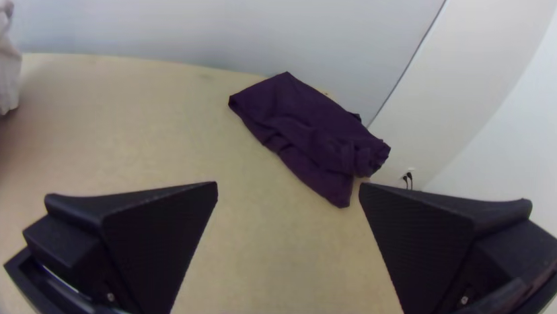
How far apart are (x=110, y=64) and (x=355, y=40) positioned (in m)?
0.622

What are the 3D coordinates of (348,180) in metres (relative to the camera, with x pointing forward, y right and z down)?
(0.332, 0.104, 0.037)

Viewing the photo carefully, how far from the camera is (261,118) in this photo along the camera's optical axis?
37.8cm

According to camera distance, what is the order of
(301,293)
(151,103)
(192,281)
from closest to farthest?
1. (192,281)
2. (301,293)
3. (151,103)

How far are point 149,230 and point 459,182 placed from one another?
165.4cm

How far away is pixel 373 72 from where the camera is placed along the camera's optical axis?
636 millimetres

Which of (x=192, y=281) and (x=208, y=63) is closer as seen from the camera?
(x=192, y=281)

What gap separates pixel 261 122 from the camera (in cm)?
37.4

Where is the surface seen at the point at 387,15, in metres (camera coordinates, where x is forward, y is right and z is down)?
(0.487, 0.293, -0.376)

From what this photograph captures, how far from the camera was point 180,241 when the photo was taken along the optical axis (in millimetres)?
76

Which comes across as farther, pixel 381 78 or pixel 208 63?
pixel 381 78

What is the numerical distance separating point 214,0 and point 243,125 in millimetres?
297

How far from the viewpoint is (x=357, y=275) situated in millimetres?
278

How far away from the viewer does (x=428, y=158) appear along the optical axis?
1.122m

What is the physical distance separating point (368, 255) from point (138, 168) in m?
0.352

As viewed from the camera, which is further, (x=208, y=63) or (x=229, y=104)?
(x=208, y=63)

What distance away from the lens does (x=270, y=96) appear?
1.336 ft

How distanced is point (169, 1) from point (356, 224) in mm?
579

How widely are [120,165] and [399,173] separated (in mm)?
1272

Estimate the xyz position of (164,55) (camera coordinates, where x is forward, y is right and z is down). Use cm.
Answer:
(48.1, -28.7, -24.1)

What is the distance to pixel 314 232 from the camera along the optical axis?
308mm

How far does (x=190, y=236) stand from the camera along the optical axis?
0.082 meters

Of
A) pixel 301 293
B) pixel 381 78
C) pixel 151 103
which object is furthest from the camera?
pixel 381 78
